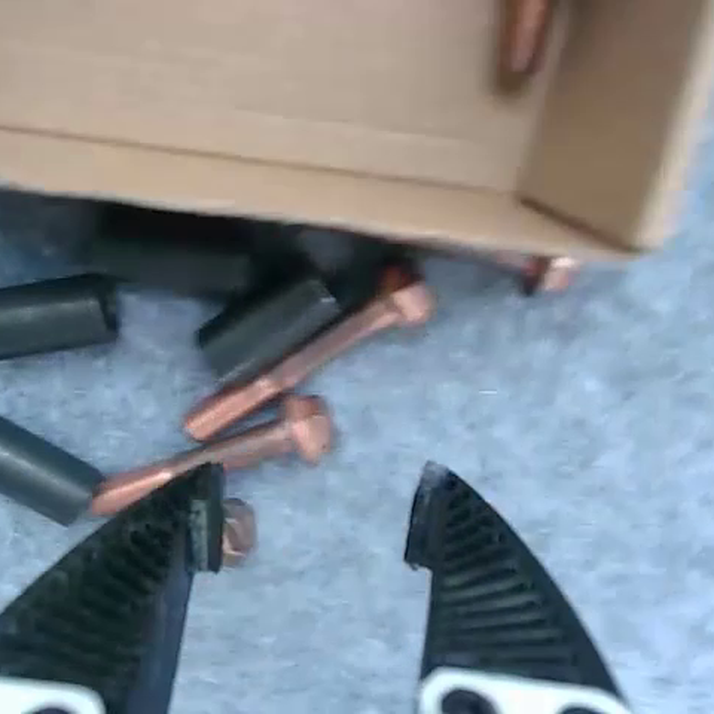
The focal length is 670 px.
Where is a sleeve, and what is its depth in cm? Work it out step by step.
Location: (29, 470)
Opposite edges: (14, 501), (45, 441)
Apparent size = √((45 − 14)² + (501 − 441)²) = 68 px
Physical size ≈ 1.8 cm
Depth = focal length × physical size / apparent size = 670 × 1.8 / 68 = 17.7 cm
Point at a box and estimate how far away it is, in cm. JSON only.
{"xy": [231, 179], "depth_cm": 13.4}
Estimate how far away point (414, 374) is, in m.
0.179
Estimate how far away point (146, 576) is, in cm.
9.6
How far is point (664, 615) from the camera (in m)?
0.212
